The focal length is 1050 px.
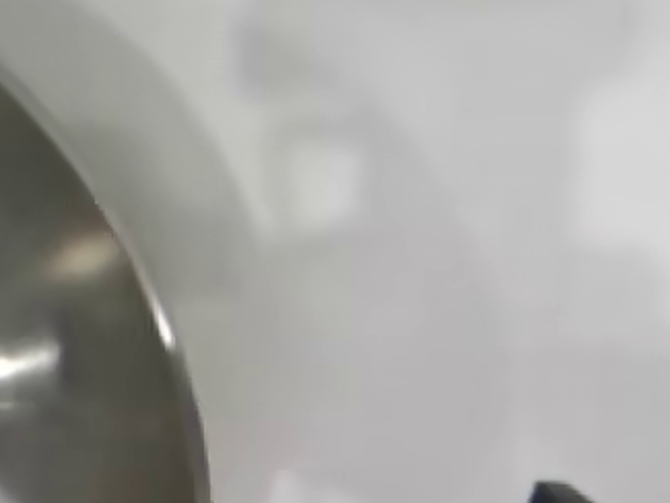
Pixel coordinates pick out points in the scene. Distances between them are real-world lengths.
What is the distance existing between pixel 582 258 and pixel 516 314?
0.074 ft

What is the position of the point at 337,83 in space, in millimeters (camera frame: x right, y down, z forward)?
(0, -46, 293)

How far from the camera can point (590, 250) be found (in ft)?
0.955

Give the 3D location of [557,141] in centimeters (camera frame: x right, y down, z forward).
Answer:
(5.9, -2.9, 28.9)

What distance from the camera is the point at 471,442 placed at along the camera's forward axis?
298mm

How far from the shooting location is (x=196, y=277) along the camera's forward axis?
29.7 centimetres

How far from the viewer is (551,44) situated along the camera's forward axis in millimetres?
287

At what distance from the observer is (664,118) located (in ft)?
0.940

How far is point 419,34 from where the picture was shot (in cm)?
29.0

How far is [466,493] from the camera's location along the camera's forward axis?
0.299 meters

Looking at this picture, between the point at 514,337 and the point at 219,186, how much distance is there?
0.299 feet

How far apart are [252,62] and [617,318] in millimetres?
121

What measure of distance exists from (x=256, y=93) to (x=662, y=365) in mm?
132

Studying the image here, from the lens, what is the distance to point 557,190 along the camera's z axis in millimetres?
290

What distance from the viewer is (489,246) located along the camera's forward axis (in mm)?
293

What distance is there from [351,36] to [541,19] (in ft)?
0.162

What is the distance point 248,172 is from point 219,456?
8.3cm

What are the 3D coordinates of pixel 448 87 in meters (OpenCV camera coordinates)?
(0.030, -0.044, 0.290)
